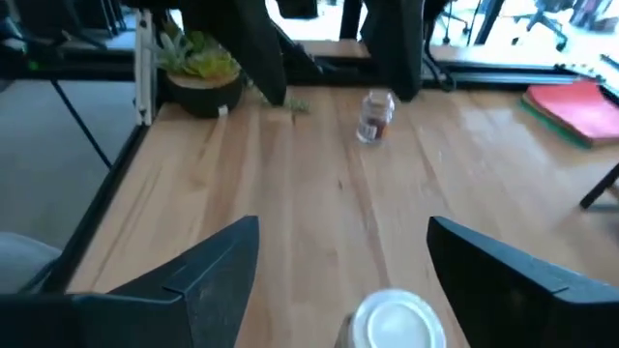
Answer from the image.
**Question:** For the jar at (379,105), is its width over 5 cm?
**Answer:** no

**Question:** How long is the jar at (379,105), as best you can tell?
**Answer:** 6.6 cm

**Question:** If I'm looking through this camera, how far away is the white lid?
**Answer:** 15.2 cm

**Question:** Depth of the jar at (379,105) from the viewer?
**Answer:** 38.7 cm

